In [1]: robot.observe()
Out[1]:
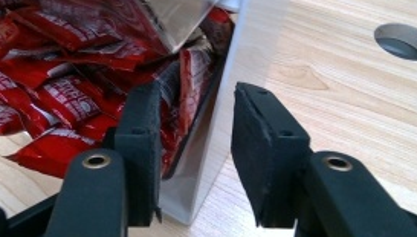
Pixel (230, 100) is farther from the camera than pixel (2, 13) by 4.6 cm.
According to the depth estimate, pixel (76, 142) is 11.8 cm from the camera.
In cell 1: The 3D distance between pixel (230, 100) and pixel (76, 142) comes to 7.0 cm.
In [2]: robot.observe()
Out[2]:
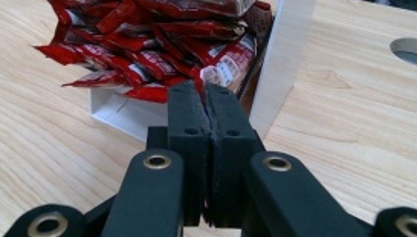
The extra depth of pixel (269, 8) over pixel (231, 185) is 9.3 cm.
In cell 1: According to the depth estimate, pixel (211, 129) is 14.5 cm from the camera.
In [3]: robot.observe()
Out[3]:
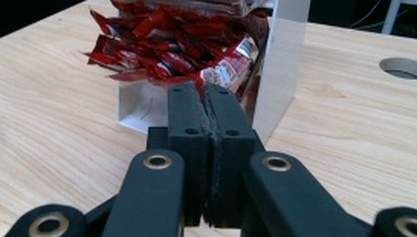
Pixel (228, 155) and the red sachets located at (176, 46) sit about 16.5 cm from each other.
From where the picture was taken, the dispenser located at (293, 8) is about 25.4 cm away.
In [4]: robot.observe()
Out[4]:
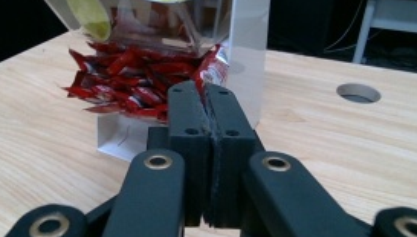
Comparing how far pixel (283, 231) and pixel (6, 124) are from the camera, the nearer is pixel (283, 231).
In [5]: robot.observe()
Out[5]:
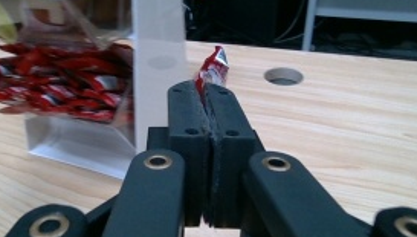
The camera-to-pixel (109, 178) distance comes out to 30.7 cm.
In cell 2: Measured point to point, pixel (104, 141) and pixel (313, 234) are 23.0 cm apart.
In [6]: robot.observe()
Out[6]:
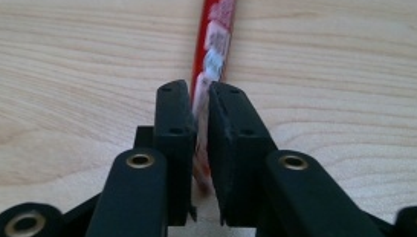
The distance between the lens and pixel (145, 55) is 15.4 cm.
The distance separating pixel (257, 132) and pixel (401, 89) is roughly 10.1 cm.
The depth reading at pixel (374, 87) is 14.9 cm.
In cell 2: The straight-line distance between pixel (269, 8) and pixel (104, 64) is 9.4 cm.
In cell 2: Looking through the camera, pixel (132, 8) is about 15.6 cm away.
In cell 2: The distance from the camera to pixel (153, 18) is 17.1 cm.
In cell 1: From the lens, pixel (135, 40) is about 9.9 cm away.
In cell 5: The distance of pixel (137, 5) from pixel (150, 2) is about 1.9 cm.
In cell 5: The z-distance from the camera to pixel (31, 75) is 24.9 cm.
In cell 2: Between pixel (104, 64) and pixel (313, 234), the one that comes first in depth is pixel (313, 234).
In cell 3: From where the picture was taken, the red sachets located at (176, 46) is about 23.2 cm away.
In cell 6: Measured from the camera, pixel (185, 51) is 15.7 cm away.
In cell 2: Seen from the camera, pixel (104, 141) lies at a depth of 26.3 cm.
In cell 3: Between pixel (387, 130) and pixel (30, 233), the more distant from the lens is pixel (387, 130).
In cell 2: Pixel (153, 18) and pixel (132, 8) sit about 1.7 cm from each other.
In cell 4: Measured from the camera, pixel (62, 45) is 60.4 cm away.
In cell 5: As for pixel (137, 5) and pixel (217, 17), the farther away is pixel (217, 17).
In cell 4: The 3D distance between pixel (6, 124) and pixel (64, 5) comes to 23.4 cm.
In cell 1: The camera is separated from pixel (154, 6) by 7.5 cm.
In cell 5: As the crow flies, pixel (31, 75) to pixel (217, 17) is 166.5 cm.
